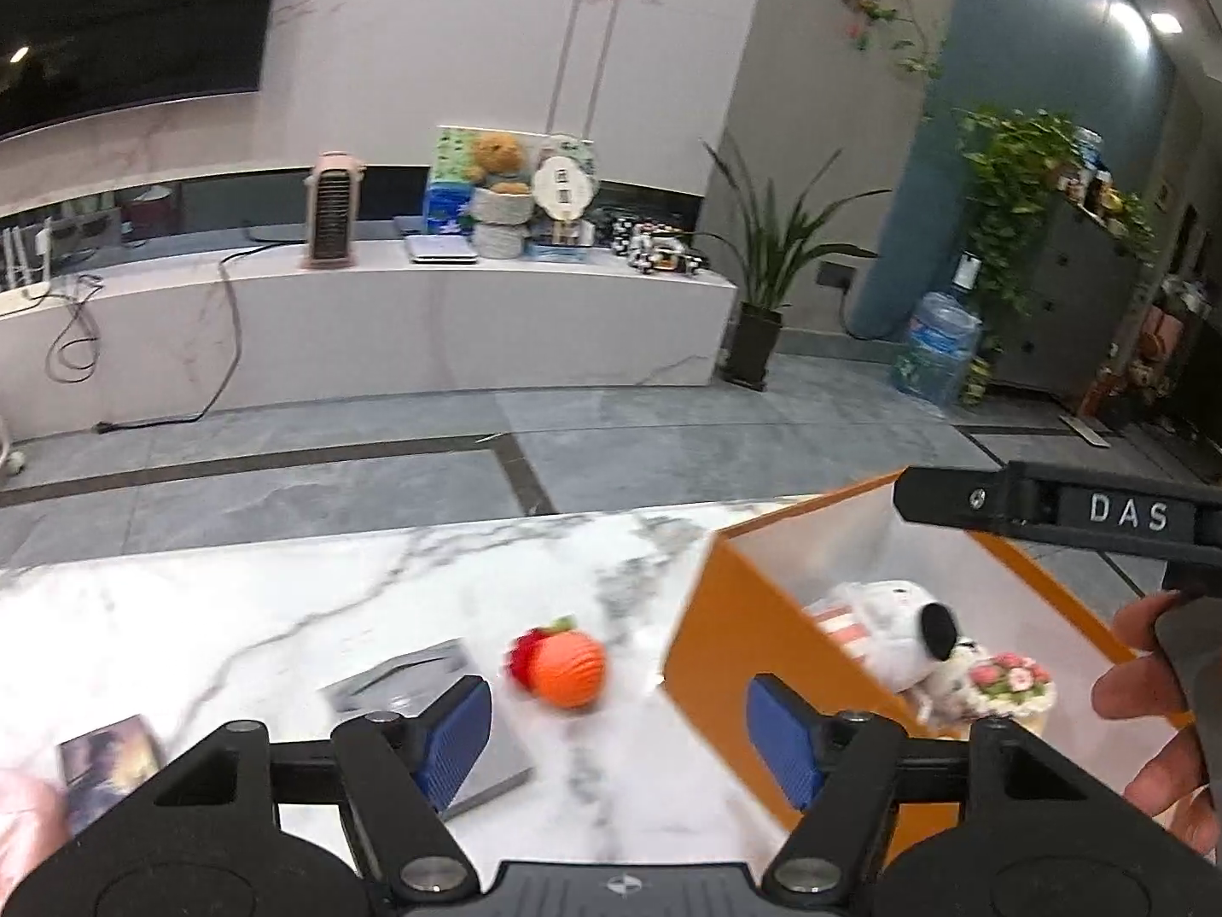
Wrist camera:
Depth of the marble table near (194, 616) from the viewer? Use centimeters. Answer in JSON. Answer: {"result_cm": 33.0}
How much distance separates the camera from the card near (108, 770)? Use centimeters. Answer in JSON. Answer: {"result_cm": 21.7}
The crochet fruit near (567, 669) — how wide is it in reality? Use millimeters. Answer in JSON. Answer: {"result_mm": 54}
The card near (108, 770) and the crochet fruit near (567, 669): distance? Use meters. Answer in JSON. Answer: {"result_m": 0.250}
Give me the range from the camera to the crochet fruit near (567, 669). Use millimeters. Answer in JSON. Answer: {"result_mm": 330}
